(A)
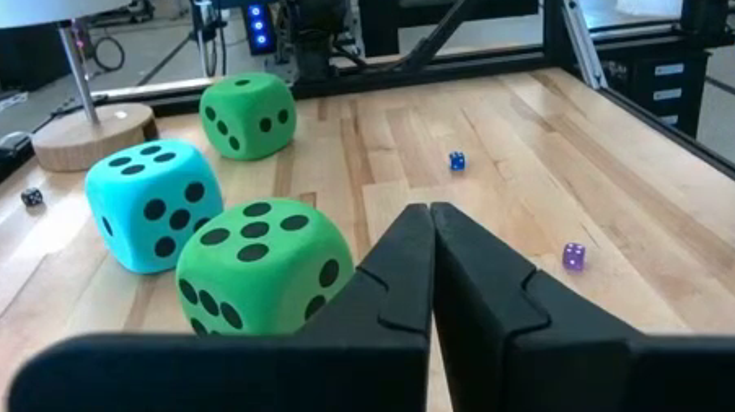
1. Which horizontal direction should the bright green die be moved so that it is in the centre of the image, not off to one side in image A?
right
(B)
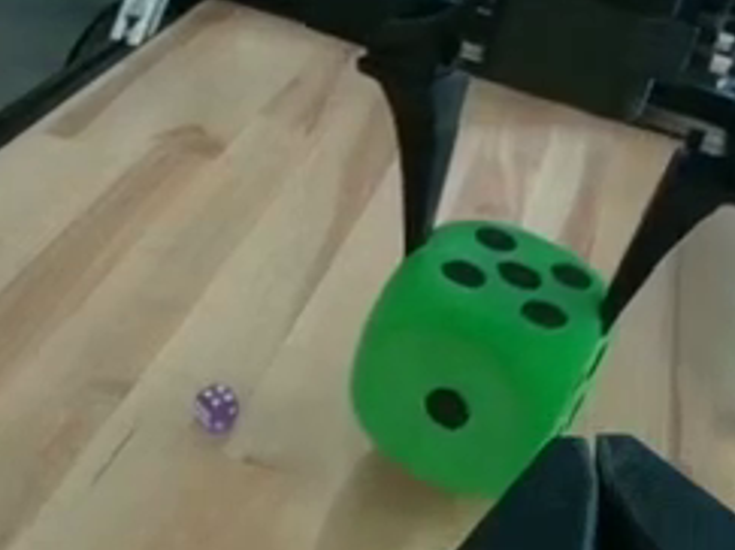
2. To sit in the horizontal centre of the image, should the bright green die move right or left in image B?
left
